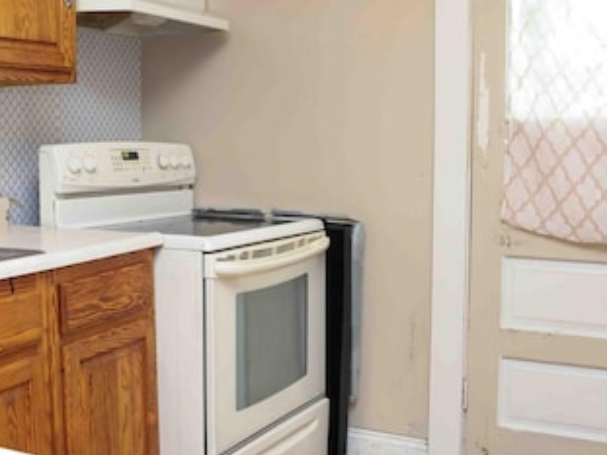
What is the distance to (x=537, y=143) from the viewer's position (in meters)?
2.83

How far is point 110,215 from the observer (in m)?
2.88

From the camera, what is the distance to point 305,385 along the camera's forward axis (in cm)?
296

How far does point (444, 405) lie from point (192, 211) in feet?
3.79

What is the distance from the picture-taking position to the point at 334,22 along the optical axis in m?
3.08

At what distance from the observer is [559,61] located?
2782 mm

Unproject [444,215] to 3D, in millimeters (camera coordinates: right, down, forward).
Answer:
(475, -41, 2964)

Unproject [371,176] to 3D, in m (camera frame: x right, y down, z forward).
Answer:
(0.24, -0.18, 3.08)

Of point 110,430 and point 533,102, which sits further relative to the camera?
point 533,102

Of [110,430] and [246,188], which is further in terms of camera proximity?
[246,188]

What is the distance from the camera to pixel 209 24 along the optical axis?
120 inches

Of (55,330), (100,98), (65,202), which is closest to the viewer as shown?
(55,330)

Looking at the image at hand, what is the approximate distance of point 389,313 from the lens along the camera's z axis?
122 inches

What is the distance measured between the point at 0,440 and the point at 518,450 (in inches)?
68.9

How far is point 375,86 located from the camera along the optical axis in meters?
3.04

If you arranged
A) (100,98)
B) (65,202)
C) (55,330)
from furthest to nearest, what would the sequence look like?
(100,98)
(65,202)
(55,330)

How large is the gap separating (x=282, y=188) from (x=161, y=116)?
602 mm

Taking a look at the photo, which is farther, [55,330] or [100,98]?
[100,98]

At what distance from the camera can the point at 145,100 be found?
135 inches

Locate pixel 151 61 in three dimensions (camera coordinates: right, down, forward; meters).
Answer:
(-0.61, -0.66, 3.39)

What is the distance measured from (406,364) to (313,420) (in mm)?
388

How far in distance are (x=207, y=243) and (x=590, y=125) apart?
1263mm

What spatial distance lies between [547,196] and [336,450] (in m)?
1.16
